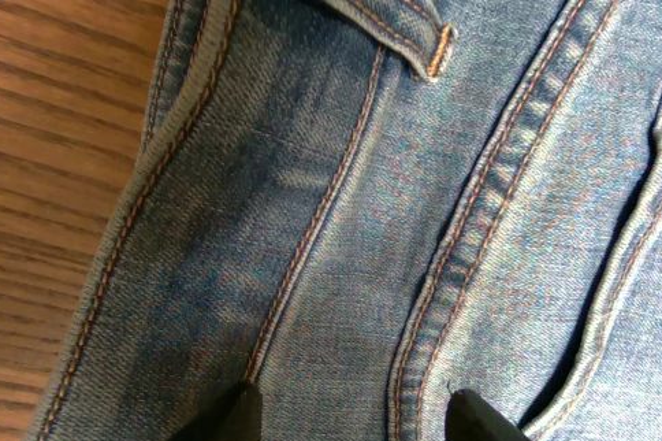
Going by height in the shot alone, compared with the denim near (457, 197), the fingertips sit lower.
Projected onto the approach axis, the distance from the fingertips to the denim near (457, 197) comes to 0.033 m.
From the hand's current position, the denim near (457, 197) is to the right.
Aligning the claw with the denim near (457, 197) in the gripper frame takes 0.025 m right and 0.035 m up.
